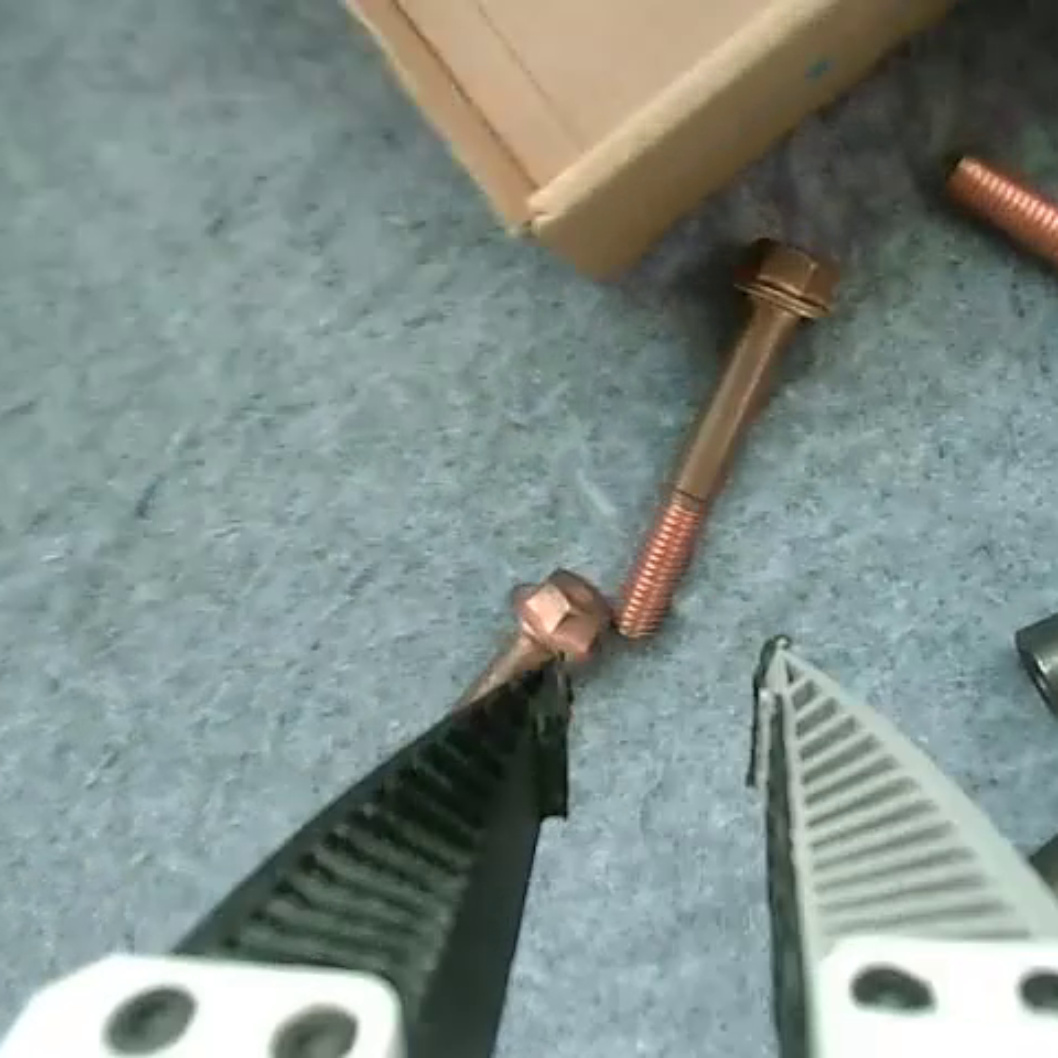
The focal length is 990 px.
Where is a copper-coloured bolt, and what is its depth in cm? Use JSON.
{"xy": [563, 611], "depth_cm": 17.8}
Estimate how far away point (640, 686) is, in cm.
19.5
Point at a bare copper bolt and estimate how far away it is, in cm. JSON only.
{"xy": [787, 285], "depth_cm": 16.7}
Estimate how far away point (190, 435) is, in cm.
20.3
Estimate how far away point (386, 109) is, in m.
0.189
